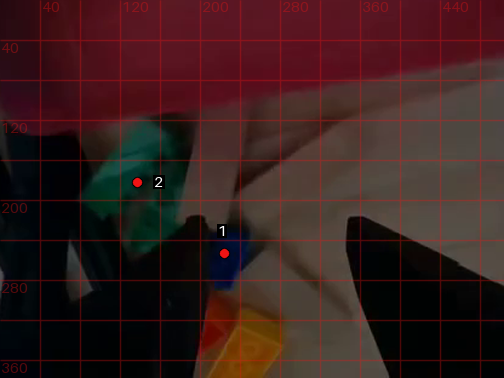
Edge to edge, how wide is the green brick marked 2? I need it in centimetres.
~2.4 cm
